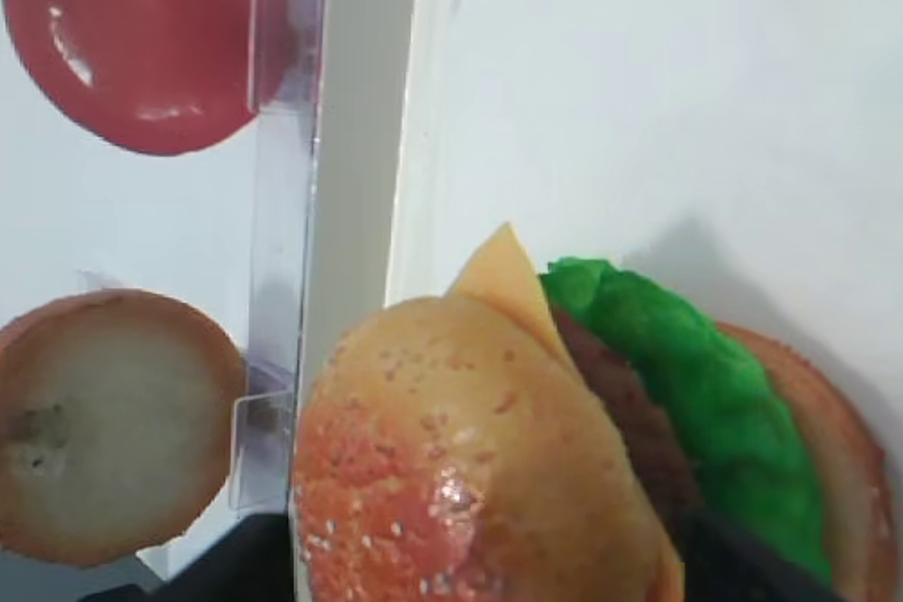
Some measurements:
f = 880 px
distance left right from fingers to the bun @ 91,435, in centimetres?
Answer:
The sideways correction needed to align the end effector with the bun @ 91,435 is 12.9 centimetres to the left.
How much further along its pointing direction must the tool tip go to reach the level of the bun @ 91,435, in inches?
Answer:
For the fingertips to be even with the bun @ 91,435, the arm must advance 6.3 inches.
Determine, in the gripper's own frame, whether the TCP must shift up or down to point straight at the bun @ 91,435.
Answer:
In gripper coordinates, pointing straight at the bun @ 91,435 requires the gripper to move down.
